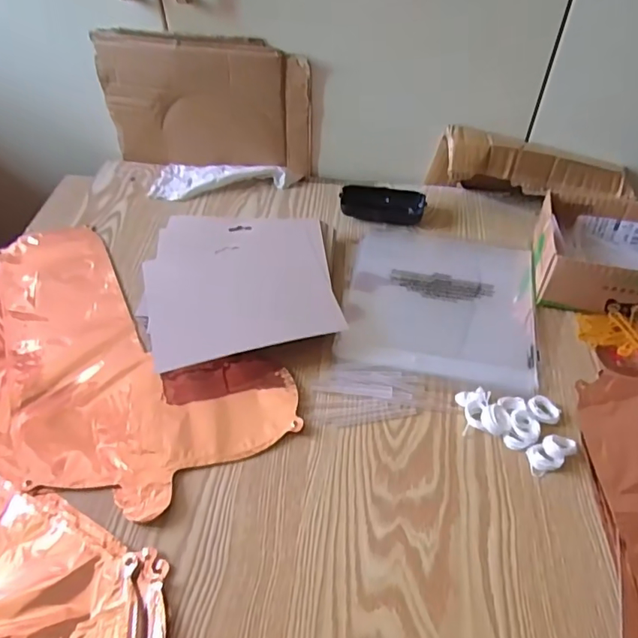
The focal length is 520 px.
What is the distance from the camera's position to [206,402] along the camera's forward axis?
50.0 centimetres

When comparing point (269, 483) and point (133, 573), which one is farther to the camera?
point (269, 483)

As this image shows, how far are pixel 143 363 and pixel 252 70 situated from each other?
396mm

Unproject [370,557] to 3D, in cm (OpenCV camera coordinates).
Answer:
(4.0, 18.6, 40.3)

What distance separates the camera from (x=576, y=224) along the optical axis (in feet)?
2.037

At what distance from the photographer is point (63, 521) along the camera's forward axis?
420 mm

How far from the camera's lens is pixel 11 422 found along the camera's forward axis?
1.584 feet

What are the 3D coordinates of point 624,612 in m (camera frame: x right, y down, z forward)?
(0.222, 0.213, 0.375)

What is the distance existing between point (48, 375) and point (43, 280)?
0.489 feet

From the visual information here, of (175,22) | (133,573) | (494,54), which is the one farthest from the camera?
(494,54)

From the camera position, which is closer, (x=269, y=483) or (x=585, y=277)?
(x=269, y=483)

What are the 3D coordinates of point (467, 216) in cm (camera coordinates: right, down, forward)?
(20.1, -13.8, 69.4)

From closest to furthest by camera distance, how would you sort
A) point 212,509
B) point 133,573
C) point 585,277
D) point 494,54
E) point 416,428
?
point 133,573 < point 212,509 < point 416,428 < point 585,277 < point 494,54

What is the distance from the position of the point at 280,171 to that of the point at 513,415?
0.460m

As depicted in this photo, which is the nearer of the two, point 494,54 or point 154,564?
point 154,564

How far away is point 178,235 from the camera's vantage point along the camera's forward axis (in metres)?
0.636

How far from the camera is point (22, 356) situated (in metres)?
0.537

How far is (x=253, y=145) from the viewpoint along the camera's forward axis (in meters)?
0.738

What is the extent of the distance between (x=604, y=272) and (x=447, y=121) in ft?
1.138

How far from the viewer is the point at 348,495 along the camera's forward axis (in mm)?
436

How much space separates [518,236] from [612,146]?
1.414ft

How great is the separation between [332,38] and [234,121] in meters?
0.173

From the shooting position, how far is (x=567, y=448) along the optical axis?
453 millimetres
